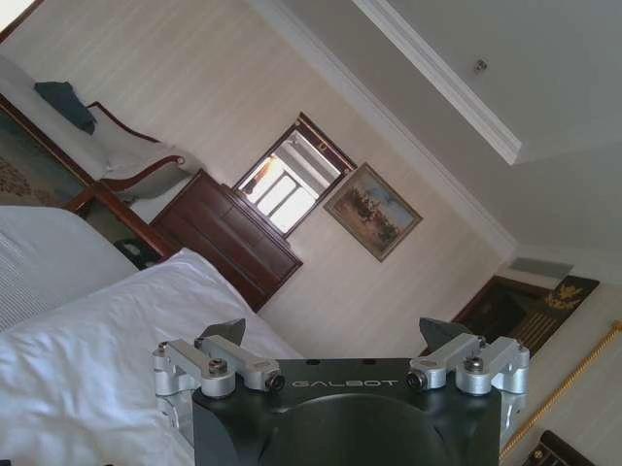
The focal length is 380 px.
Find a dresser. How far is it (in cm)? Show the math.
Position in the image: (225, 244)
Edge pixels: (178, 195), (279, 288)
Apparent span = √((279 - 178)² + (288 - 195)²) = 137 px
Physical span ≈ 113.3 cm
Distance from the camera = focal length · physical span / apparent span = 380 · 113.3 / 137 = 314.3 cm
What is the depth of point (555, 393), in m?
2.34
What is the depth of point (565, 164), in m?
2.42
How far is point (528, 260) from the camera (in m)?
3.58
